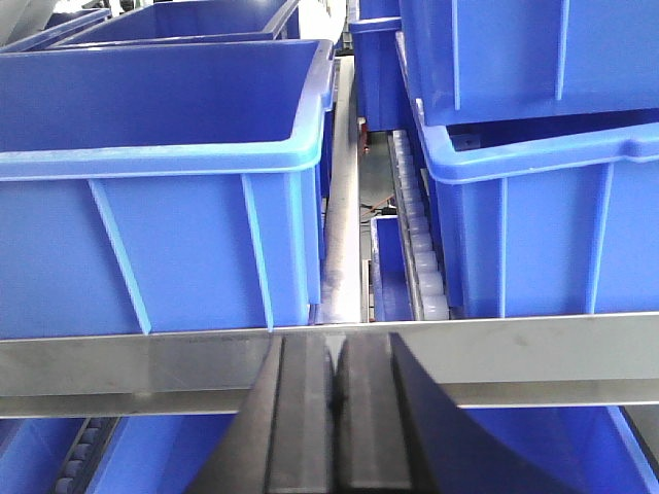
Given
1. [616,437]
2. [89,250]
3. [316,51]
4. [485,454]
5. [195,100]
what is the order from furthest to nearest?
[616,437]
[195,100]
[316,51]
[89,250]
[485,454]

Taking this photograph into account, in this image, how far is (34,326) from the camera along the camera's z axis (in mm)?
406

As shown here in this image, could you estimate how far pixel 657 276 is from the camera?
0.37 meters

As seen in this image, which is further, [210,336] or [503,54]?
[210,336]

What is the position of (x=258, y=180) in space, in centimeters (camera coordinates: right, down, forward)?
(-4.7, -3.3, 33.9)

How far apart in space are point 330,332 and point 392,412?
0.31 metres

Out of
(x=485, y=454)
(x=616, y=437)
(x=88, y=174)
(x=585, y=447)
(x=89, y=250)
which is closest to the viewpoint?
(x=485, y=454)

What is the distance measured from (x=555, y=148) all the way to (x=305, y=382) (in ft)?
0.90

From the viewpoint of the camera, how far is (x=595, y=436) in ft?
2.57

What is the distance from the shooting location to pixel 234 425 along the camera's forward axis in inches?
3.35

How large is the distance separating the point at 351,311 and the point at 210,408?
14.2 cm

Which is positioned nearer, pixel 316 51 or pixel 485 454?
pixel 485 454

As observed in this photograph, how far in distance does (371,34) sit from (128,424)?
2.263 ft

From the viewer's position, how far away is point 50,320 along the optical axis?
402 millimetres

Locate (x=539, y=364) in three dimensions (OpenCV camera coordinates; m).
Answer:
(0.163, 0.105, 0.397)

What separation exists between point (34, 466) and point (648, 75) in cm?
90.9

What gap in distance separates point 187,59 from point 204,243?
1.118 ft

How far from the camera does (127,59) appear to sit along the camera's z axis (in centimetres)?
61.9

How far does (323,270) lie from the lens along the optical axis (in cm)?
49.2

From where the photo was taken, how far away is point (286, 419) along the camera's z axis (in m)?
0.09

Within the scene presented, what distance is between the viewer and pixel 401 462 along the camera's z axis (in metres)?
0.08

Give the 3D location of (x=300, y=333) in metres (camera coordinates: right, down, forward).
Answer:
(-0.022, 0.081, 0.397)

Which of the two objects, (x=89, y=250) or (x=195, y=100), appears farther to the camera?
(x=195, y=100)
